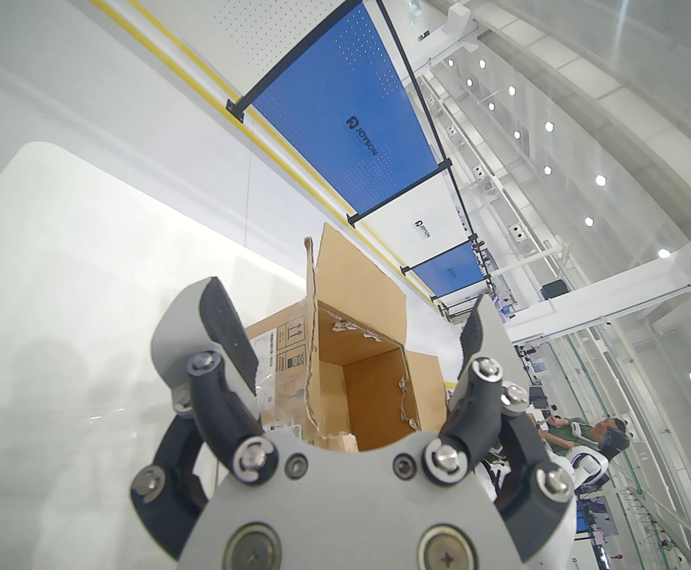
[INFO] more distant: the box near (355, 346) or the spot at pixel (337, 150): The spot at pixel (337, 150)
[INFO] the spot at pixel (392, 142) depth (from camera): 2.1m
[INFO] the spot at pixel (372, 246) distance from lens: 3.2m
[INFO] camera range to the spot at pixel (119, 270): 0.3m
[INFO] the spot at pixel (174, 80) observed depth: 1.4m
